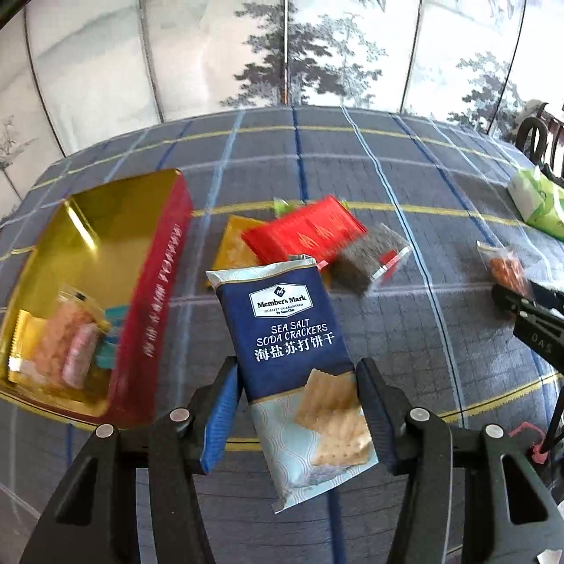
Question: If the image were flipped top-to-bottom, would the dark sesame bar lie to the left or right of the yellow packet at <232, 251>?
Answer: right

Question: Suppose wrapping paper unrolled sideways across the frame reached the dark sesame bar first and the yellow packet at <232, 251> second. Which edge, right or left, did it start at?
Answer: right

